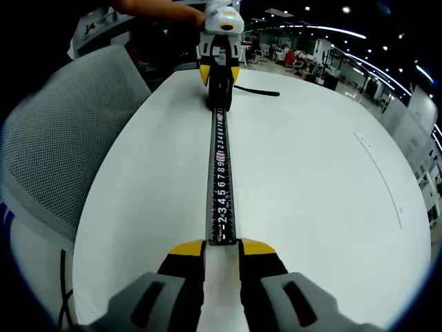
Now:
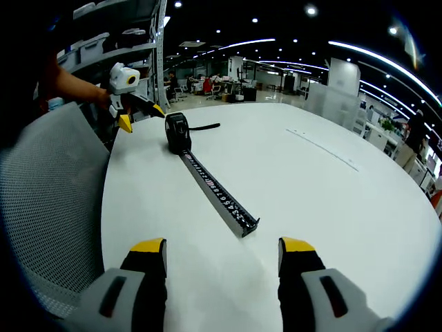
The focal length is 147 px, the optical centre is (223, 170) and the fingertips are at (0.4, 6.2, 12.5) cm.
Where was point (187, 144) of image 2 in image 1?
[226, 102]
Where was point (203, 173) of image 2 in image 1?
[222, 142]
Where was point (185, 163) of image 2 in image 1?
[212, 124]
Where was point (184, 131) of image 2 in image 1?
[225, 87]
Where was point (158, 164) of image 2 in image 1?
[187, 117]
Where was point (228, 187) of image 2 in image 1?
[237, 171]
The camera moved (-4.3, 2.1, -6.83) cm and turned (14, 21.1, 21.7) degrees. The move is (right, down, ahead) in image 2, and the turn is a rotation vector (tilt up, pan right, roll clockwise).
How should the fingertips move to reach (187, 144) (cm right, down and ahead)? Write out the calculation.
Same point in image 1: (226, 102)
Lens distortion: small
Without the rotation = (226, 102) rotated by (-14, -21.1, -21.7) degrees = (153, 151)
Shift in x = 153 - 187 = -34 px
Pixels from centre = 153 - 223 = -70 px
Depth = (focal length * move right - pixels from centre * move ahead) / shift = (147 * (-4.3) - (-70) * (-6.83)) / (-34) = (-632.1 - 478.1) / (-34) = -1110.2 / (-34) = 32.7 cm
Right of the camera: about -8.3 cm
Down from the camera: about -6.1 cm
From the fingertips = (right, down, depth) - fingertips = (-8.3, -6.1, 32.7) - (0.4, 6.2, 12.5) = (-8.7, -12.3, 20.2) cm
Between the fingers? no
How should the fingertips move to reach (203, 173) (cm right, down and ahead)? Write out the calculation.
Same point in image 1: (222, 142)
Lens distortion: small
Without the rotation = (222, 142) rotated by (-14, -21.1, -21.7) degrees = (162, 190)
Shift in x = 162 - 203 = -41 px
Pixels from centre = 162 - 223 = -61 px
Depth = (focal length * move right - pixels from centre * move ahead) / shift = (147 * (-4.3) - (-61) * (-6.83)) / (-41) = (-632.1 - 416.63) / (-41) = -1048.73 / (-41) = 25.6 cm
Right of the camera: about -3.6 cm
Down from the camera: about 0.4 cm
From the fingertips = (right, down, depth) - fingertips = (-3.6, 0.4, 25.6) - (0.4, 6.2, 12.5) = (-4.0, -5.8, 13.1) cm
Between the fingers? no
